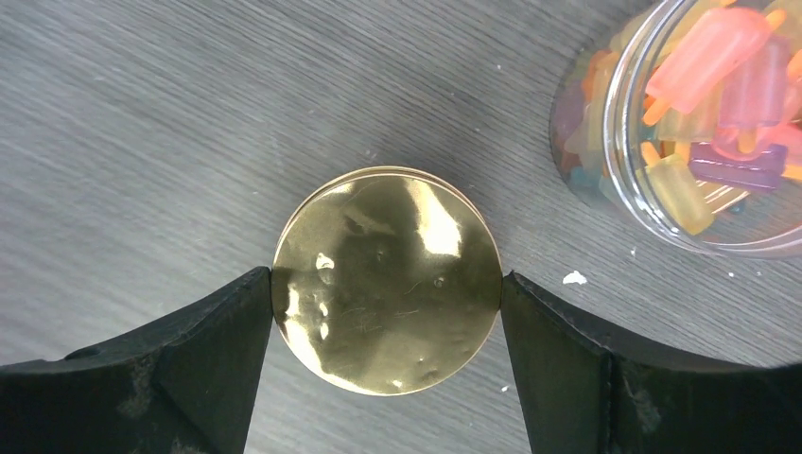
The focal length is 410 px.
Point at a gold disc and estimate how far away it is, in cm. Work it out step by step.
Position in the image: (388, 265)
Endpoints: (272, 280), (500, 280)
Apparent size = 500 − 272 = 228 px
Actual size ≈ 7.9 cm
Distance from the camera = focal length × actual size ÷ apparent size = 410 × 7.9 ÷ 228 = 14.2 cm
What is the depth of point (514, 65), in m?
0.164
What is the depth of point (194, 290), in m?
0.194
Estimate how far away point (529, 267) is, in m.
0.182
